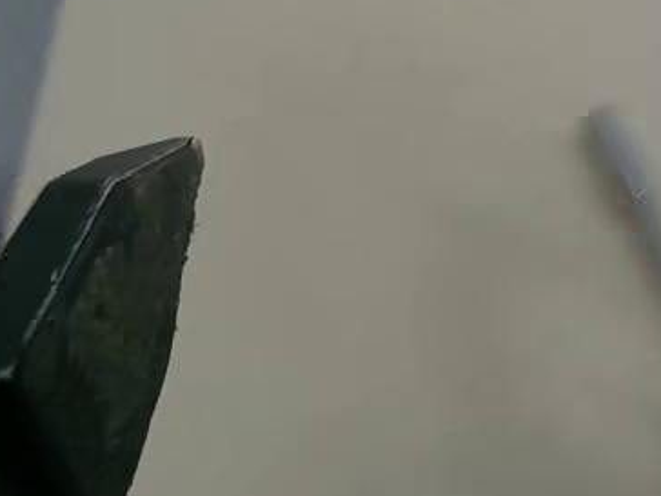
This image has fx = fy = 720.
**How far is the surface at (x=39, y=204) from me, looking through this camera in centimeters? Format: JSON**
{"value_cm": 7.1}

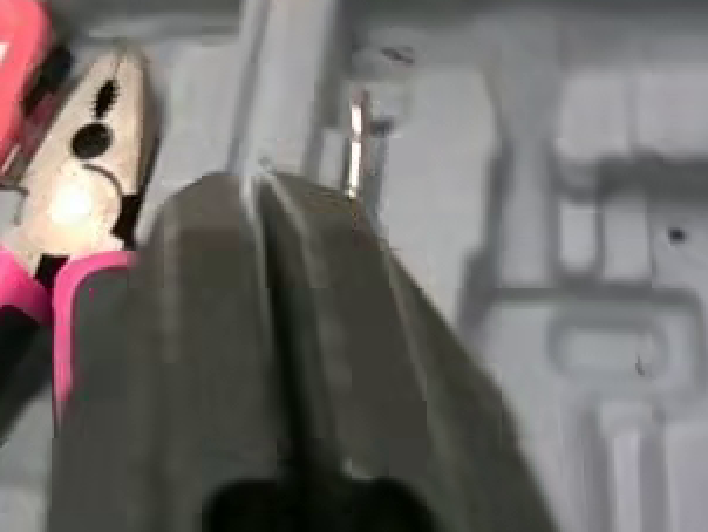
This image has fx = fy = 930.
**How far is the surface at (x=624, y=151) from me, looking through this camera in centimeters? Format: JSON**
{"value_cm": 17.3}

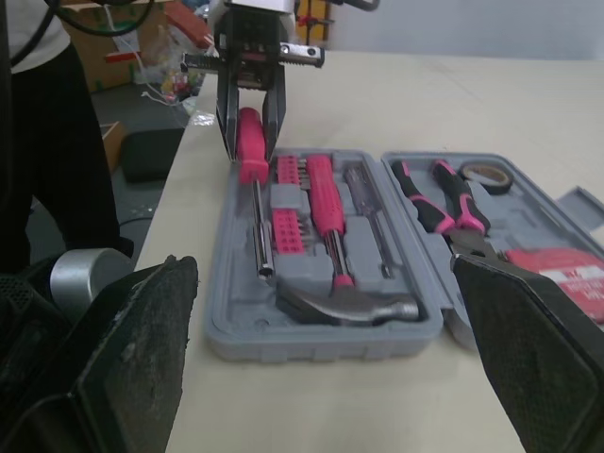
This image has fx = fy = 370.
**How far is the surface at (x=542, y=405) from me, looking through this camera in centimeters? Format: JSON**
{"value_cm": 6.5}

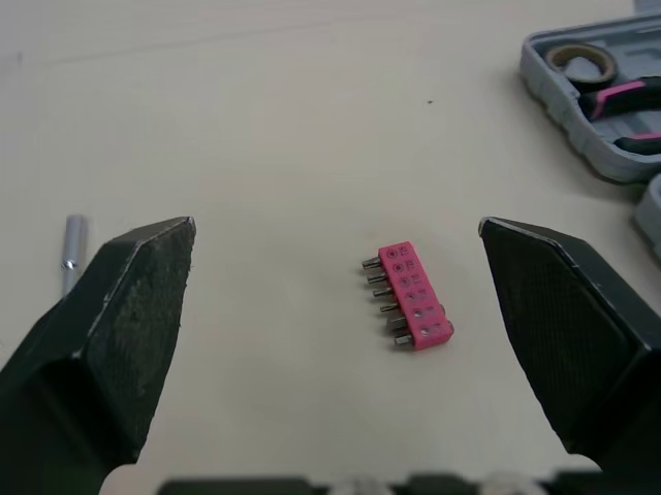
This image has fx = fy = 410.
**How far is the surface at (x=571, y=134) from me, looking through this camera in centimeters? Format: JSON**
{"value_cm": 22.4}

